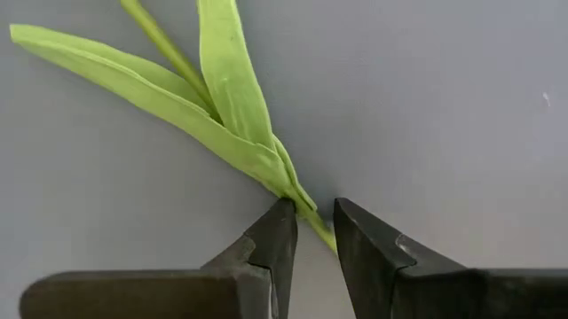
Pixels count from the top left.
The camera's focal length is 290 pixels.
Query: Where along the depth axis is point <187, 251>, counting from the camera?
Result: roughly 10.4 cm
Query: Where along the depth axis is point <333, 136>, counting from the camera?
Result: roughly 9.9 cm
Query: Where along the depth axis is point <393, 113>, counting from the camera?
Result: roughly 9.8 cm
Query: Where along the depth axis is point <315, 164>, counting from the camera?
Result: roughly 10.0 cm
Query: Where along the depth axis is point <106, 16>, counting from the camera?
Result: roughly 8.7 cm
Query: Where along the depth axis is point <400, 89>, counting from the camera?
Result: roughly 9.7 cm
